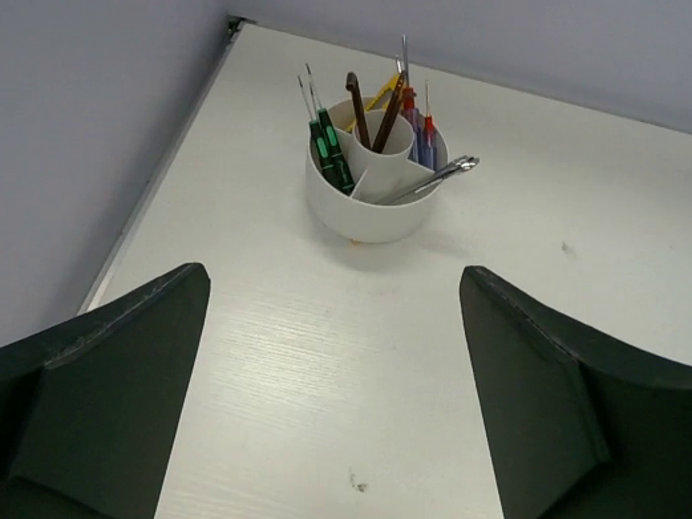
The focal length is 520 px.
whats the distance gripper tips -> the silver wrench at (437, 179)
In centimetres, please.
37.9 centimetres.
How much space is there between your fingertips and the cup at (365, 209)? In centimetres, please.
34.7 centimetres.
